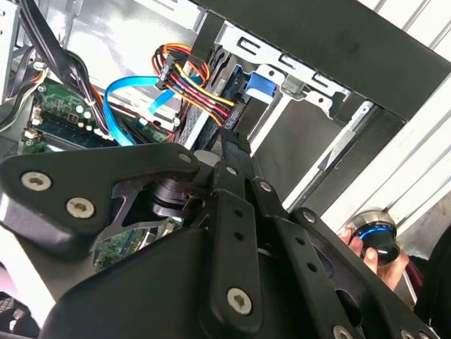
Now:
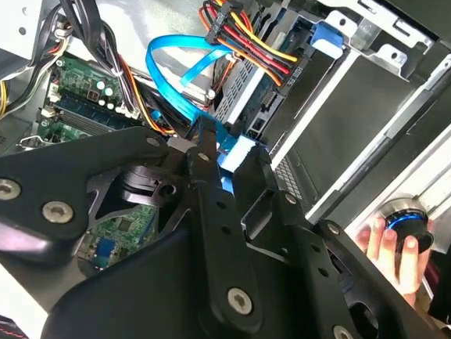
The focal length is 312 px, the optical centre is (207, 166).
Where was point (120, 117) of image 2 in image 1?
[98, 138]
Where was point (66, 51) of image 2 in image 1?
[47, 78]
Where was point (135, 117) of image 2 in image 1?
[111, 138]
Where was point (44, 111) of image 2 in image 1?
[27, 133]
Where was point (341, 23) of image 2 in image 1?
[270, 74]
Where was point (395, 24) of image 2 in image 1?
[314, 77]
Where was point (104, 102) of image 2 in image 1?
[83, 125]
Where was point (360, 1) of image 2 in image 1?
[281, 59]
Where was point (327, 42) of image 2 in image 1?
[259, 91]
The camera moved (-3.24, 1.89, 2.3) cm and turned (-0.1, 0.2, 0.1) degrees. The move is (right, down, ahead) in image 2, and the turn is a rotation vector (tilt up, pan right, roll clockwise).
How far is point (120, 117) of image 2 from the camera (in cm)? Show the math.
In image 1: (98, 138)
Lens distortion: small
Without the rotation = (98, 138) rotated by (0.1, -0.2, -0.1) degrees = (97, 138)
Shift in x = 97 - 120 = -23 px
Pixels from centre = 97 - 207 = -110 px
Depth = (focal length × move right - pixels from centre × move ahead) / shift = (312 × (-3.24) - (-110) × 2.3) / (-23) = (-1010.88 - (-253)) / (-23) = -757.88 / (-23) = 33.0 cm
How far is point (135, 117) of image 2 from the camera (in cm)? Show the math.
In image 1: (111, 138)
Lens distortion: small
Without the rotation = (111, 138) rotated by (0.1, -0.2, -0.1) degrees = (110, 138)
Shift in x = 110 - 135 = -25 px
Pixels from centre = 110 - 207 = -97 px
Depth = (focal length × move right - pixels from centre × move ahead) / shift = (312 × (-3.24) - (-97) × 2.3) / (-25) = (-1010.88 - (-223.1)) / (-25) = -787.78 / (-25) = 31.5 cm
